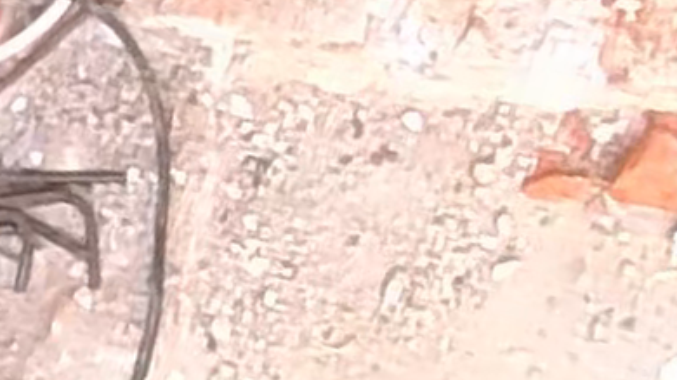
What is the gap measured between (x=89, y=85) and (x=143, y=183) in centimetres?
8.0

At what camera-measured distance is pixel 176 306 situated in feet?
2.87

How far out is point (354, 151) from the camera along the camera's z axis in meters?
0.93

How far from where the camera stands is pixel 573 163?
918mm

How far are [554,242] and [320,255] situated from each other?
160 millimetres

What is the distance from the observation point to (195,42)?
2.982ft

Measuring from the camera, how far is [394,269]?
0.90 meters

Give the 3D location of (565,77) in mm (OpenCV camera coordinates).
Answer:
(152, -76, 890)

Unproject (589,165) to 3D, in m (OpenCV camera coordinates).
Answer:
(0.173, -0.017, 0.916)

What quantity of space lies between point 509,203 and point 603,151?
0.08m

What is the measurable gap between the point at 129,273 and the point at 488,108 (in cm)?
27.6

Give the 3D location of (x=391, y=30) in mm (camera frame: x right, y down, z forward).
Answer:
(36, -109, 898)

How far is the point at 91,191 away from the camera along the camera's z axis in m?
0.89

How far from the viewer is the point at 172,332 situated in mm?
870

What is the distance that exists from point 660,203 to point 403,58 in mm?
198

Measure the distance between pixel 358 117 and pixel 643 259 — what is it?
0.722 feet

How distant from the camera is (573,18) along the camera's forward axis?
886mm

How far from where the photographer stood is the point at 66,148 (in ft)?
2.96
